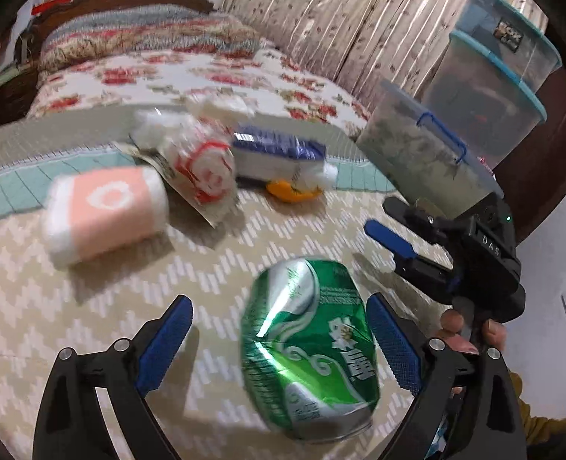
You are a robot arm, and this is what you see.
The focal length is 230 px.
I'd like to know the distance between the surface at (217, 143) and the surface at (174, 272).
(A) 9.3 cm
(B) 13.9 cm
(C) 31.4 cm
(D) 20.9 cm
A
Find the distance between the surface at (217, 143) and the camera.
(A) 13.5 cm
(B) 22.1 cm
A
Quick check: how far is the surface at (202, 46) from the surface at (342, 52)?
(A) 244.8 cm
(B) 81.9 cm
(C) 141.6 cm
B
